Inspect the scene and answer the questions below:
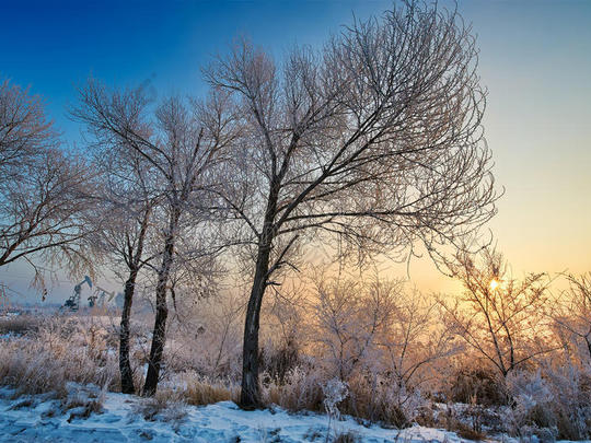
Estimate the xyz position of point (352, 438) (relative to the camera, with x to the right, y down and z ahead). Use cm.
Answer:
(76, 289, 457)

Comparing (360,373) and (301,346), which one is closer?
(360,373)

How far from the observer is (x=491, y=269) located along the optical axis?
9.99m

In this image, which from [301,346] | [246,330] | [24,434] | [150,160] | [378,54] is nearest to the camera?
[24,434]

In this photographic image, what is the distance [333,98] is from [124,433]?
6083 mm

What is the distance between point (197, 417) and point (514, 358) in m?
8.43

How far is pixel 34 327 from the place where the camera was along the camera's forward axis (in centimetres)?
1848

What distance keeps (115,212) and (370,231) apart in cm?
554

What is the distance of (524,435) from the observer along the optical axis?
205 inches

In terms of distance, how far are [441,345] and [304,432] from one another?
374 centimetres

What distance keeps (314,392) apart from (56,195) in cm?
910

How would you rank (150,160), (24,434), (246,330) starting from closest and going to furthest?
1. (24,434)
2. (246,330)
3. (150,160)

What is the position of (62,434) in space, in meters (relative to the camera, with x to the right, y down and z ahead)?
(-2.93, 2.69, 4.15)

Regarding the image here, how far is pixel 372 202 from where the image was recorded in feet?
22.6

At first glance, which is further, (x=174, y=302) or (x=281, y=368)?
(x=281, y=368)

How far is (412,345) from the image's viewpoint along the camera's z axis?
24.8 ft

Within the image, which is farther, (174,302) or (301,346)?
(301,346)

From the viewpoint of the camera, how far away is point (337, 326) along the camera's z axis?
25.0ft

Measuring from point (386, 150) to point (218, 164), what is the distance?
3.92m

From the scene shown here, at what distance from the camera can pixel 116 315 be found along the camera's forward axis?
55.1 feet

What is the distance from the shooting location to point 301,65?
22.0ft

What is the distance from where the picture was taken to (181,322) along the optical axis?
8.80m

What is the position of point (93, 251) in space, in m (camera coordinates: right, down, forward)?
(-6.74, 0.98, 11.03)
